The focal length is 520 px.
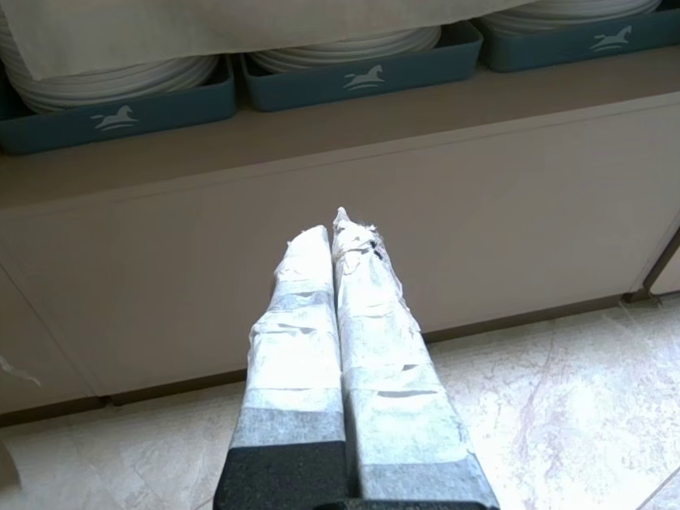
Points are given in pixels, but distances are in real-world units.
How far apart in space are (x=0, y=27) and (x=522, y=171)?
54.3cm

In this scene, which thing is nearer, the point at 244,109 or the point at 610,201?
the point at 244,109

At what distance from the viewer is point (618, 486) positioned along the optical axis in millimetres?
677

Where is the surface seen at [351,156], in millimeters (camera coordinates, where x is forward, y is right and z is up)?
(518, 9, 96)

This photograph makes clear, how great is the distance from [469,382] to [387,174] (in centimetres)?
37.6

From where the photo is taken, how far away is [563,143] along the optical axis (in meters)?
0.58

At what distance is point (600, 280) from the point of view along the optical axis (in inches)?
31.19

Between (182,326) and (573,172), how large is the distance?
0.49 m

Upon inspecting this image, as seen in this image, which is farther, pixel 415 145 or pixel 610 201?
pixel 610 201

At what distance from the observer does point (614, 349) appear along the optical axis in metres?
0.81

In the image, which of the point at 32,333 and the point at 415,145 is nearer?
the point at 415,145

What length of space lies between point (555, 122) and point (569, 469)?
0.44 m

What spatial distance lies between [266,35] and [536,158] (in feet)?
1.02

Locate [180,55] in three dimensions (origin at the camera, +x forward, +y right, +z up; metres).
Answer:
(0.495, -0.155, 0.193)

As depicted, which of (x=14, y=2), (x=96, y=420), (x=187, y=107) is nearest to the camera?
(x=14, y=2)

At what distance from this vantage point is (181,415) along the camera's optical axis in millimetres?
733

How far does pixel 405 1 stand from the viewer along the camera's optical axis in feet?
1.67

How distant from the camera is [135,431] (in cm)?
71.8

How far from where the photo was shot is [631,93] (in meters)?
0.57

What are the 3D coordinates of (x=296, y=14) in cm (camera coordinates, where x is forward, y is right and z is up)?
(48.7, -4.2, 22.4)

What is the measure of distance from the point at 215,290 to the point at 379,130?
25.9 cm

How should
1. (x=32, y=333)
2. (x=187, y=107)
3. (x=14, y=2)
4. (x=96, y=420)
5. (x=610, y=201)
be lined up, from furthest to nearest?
1. (x=96, y=420)
2. (x=610, y=201)
3. (x=32, y=333)
4. (x=187, y=107)
5. (x=14, y=2)

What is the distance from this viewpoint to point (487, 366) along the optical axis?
2.589 ft
